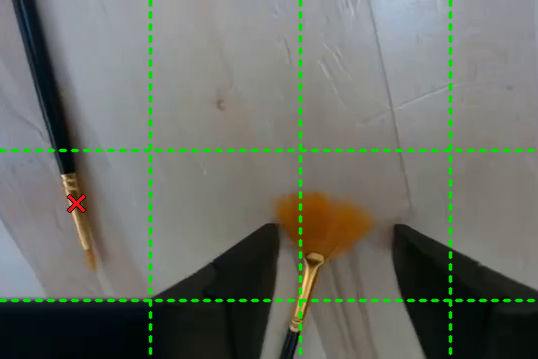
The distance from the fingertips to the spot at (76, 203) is 8.4 cm.
